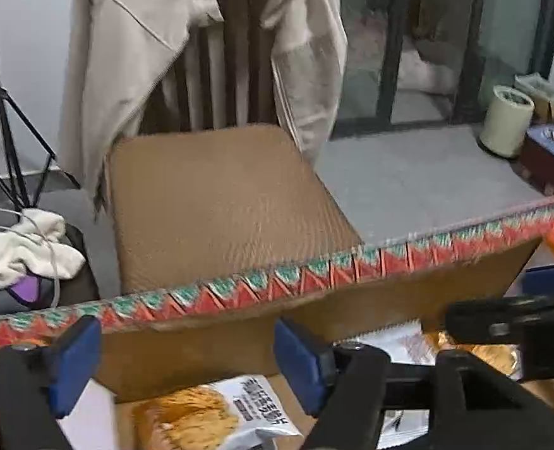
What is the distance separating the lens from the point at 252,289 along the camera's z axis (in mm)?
332

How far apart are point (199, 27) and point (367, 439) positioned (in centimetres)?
89.4

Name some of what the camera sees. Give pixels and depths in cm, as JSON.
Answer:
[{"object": "orange-and-white chips packet", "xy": [218, 419], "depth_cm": 23.4}]

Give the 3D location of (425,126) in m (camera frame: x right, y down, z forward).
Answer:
(0.745, -0.470, 2.218)

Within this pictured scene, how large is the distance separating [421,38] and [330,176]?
1.380 m

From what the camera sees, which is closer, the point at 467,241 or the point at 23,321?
the point at 23,321

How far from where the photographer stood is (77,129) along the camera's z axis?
87.4 centimetres

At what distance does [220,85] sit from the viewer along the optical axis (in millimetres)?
937

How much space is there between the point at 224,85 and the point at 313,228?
37.8 cm

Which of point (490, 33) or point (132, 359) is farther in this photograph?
point (490, 33)

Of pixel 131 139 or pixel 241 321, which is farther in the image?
pixel 131 139

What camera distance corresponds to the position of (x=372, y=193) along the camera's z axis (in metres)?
1.750

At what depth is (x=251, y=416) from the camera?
237 mm

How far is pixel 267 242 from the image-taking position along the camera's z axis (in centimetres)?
73.0

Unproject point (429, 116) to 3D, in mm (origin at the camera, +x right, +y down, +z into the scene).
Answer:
(787, -531, 2259)

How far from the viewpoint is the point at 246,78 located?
3.085 feet

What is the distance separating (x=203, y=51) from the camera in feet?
2.901

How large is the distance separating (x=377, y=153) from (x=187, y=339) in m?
1.844
